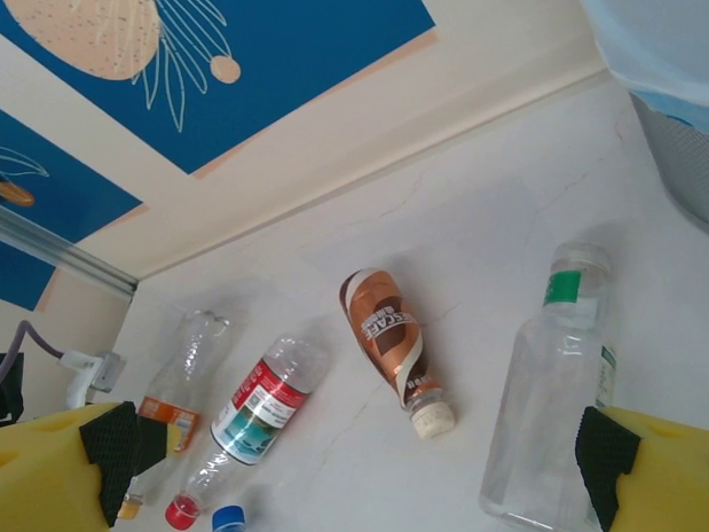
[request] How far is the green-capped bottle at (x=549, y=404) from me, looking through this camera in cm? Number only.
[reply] 27.9
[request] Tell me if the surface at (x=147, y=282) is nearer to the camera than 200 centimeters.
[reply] yes
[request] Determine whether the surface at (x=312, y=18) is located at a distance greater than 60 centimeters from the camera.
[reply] no
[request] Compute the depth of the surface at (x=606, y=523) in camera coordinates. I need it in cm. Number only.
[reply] 8.4
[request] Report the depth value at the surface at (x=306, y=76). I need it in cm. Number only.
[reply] 52.0
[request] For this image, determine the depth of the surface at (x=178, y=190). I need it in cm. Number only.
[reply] 71.2
